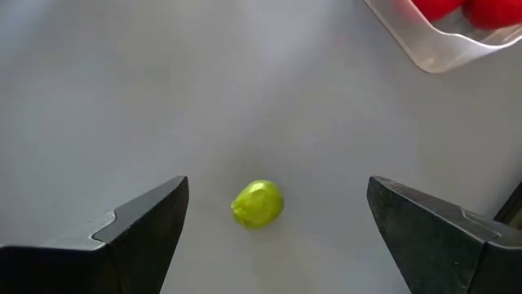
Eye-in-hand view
Only counting the approach direction, the red strawberry at x=492, y=15 is forward of the fingertip plane by 7.4 inches.
To face the small round lime-green fruit head-on, the hand should translate 0.5 inches to the left and 3.2 inches down.
To center the red strawberry at x=492, y=15 on the tool axis, the gripper moves 8.4 inches to the right and 3.4 inches up.
For the fingertips to be even with the small round lime-green fruit, the arm must advance 4.7 inches.
